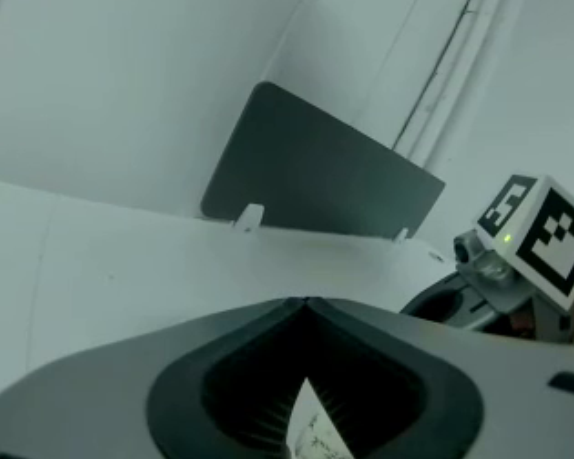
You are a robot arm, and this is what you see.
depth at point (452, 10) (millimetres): 568
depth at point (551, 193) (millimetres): 131
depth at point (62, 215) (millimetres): 307
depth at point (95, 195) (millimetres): 386
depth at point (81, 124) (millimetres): 323
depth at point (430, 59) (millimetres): 633
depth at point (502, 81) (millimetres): 691
